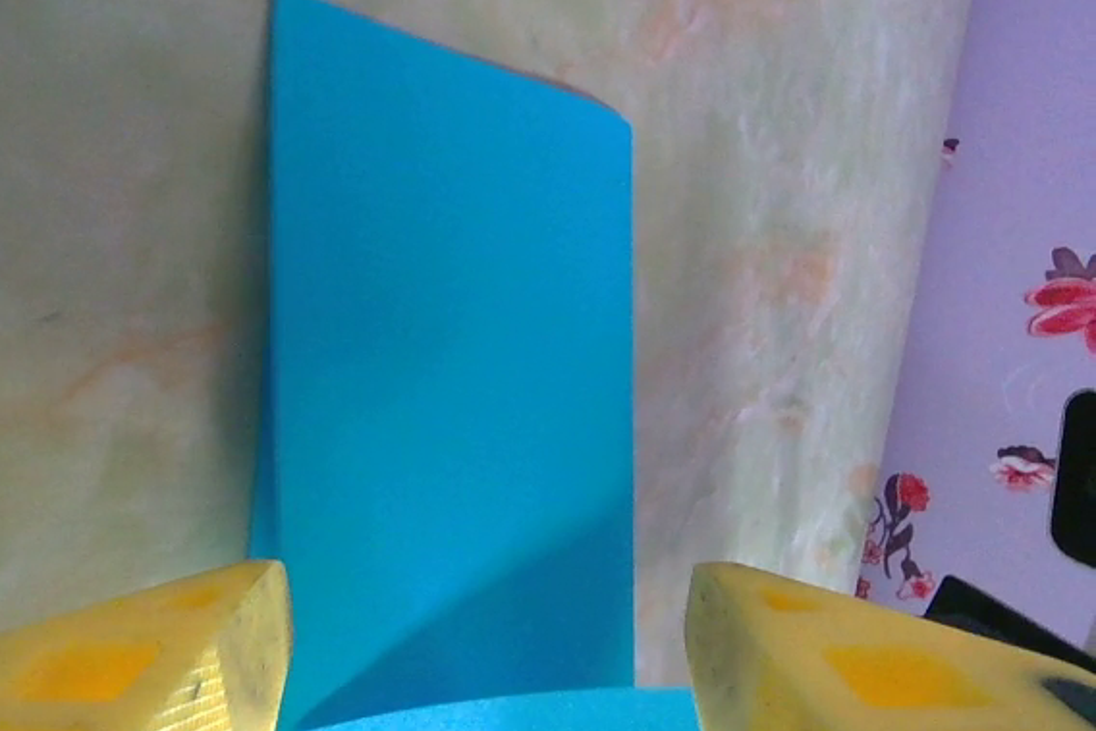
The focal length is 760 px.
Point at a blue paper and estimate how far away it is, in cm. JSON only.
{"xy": [440, 336], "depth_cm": 12.8}
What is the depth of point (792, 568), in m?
0.40
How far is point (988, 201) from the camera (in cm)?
61.7
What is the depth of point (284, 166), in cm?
10.1
